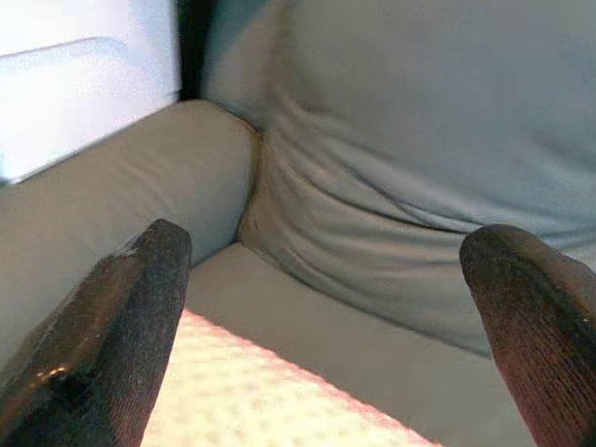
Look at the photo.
Tell me: the point at (x=111, y=205) or the point at (x=528, y=407), which is nearer the camera?

The point at (x=528, y=407) is closest.

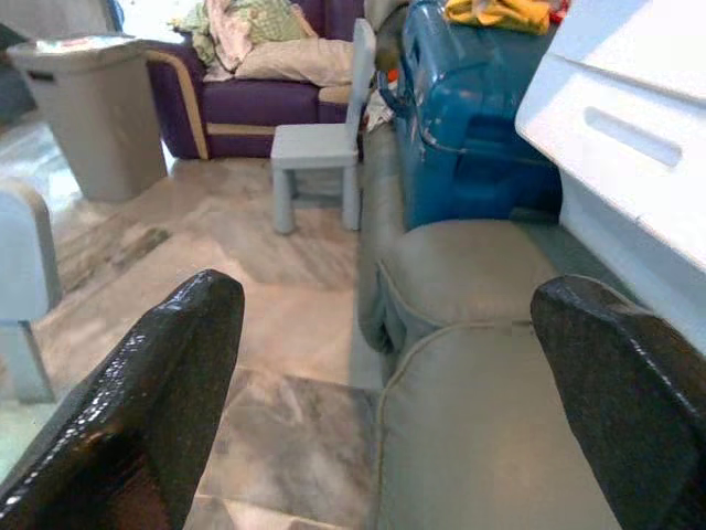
Tell me: the point at (x=242, y=446) or the point at (x=471, y=483), which is nearer the camera?

The point at (x=471, y=483) is closest.

